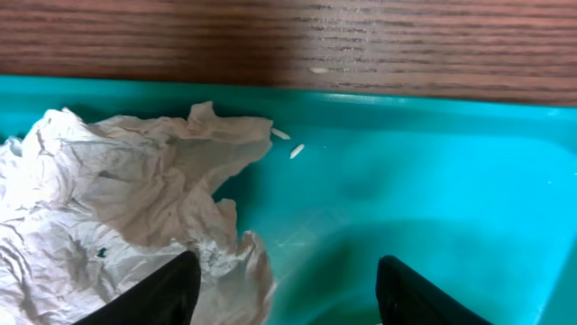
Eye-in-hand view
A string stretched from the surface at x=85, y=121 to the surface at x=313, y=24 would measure 83 mm.
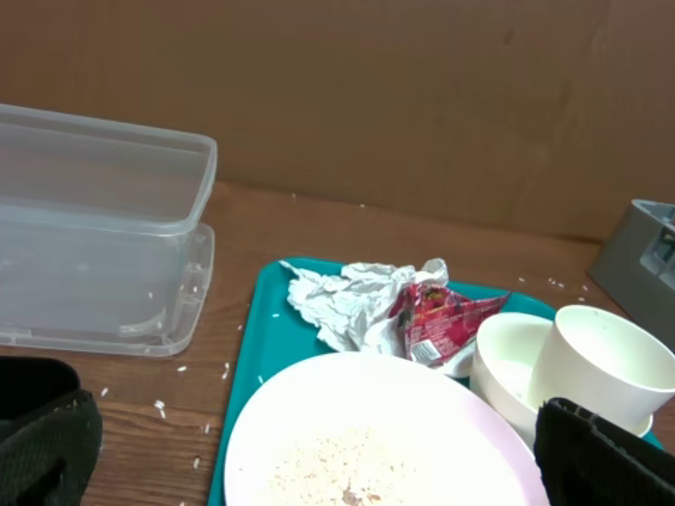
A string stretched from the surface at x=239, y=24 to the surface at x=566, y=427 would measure 523 mm.
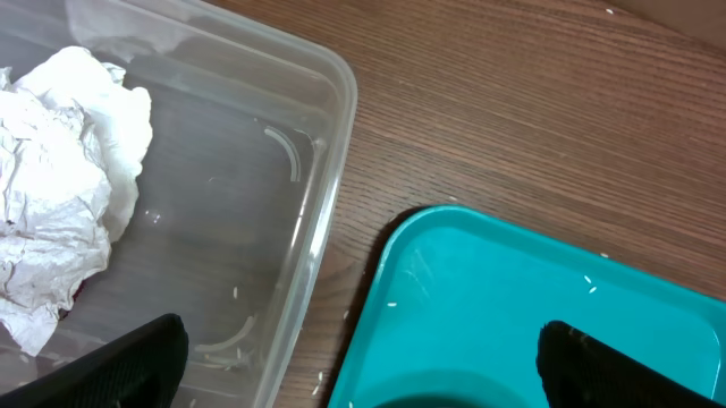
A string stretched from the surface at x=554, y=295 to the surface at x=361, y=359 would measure 148 mm.
